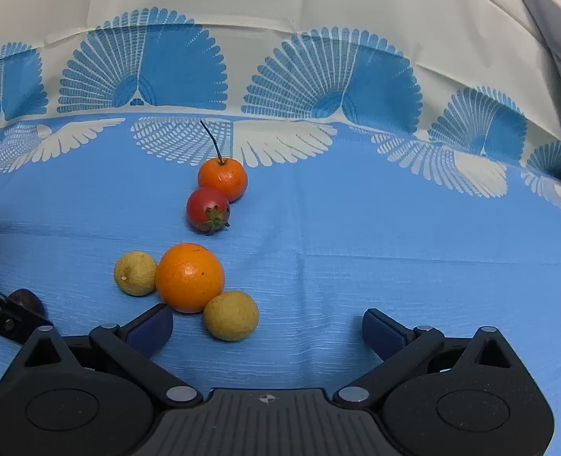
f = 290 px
Operator: For pixel (101, 104) and pixel (411, 287), whose distance to the camera is larger?
(a) pixel (411, 287) (b) pixel (101, 104)
Robot: (b)
Operator: Please identify which of pixel (411, 135) and pixel (511, 265) is nearest the camera.
(a) pixel (511, 265) (b) pixel (411, 135)
Robot: (a)
Operator: Could you estimate how far pixel (427, 281) is from the camera?
(a) 36 centimetres (b) 18 centimetres (c) 9 centimetres
Robot: (b)
Operator: Need depth of pixel (466, 286) from the camera.
(a) 18 centimetres (b) 29 centimetres
Robot: (a)
